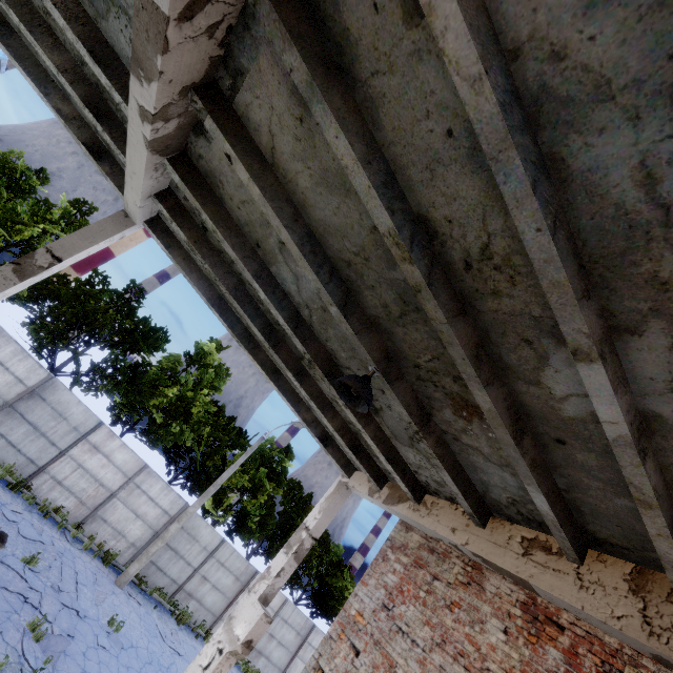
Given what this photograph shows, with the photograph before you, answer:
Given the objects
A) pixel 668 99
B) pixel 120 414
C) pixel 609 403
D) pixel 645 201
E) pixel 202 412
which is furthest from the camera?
pixel 202 412

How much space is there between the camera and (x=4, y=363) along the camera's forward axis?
14.3m

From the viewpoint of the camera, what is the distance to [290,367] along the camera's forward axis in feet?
19.7

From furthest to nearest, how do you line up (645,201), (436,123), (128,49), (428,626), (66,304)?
(66,304), (428,626), (128,49), (436,123), (645,201)

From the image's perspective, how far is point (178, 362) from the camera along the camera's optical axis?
21219mm

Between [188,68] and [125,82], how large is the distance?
69.9 inches

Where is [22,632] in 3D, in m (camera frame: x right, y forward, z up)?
(-8.26, 8.85, -7.79)

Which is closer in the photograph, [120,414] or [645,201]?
[645,201]

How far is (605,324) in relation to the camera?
2.46 m

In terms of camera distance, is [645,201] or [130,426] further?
[130,426]

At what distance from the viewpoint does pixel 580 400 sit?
301 centimetres

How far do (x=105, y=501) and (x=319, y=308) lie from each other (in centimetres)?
1760

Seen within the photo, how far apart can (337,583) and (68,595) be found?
66.4 feet

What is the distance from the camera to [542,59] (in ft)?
6.00

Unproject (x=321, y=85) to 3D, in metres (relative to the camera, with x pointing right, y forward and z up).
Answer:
(-0.11, 2.41, 1.80)

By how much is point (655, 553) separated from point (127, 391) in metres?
20.5

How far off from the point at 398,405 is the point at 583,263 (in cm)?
269

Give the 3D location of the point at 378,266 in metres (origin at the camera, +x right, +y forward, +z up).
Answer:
(0.43, 3.51, 0.73)

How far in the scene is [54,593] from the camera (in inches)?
432

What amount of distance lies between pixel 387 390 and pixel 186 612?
2067 cm

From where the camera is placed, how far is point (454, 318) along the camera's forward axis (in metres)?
3.07

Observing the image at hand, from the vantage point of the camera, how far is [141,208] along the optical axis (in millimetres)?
5195

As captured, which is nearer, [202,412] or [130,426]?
[130,426]
